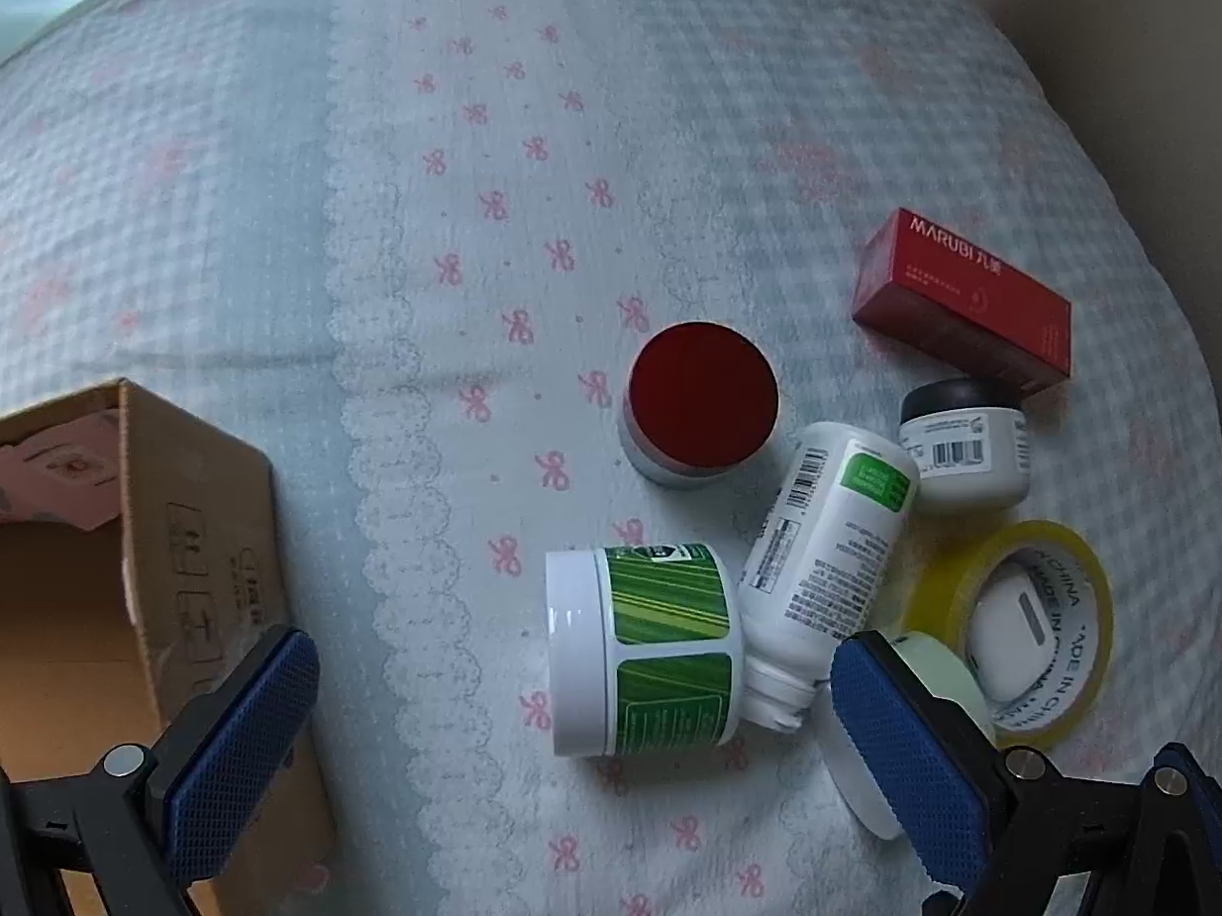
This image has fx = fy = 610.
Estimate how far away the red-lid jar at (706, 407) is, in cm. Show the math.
True span: about 5.3 cm
Opposite edges: (624, 391), (776, 421)
Apparent span = sqrt((776 - 624)^2 + (421 - 391)^2) = 155 px
Distance = focal length * true span / apparent span = 610 * 5.3 / 155 = 20.9 cm
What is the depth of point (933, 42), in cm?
28.9
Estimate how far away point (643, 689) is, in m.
0.158
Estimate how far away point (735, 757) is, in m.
0.209
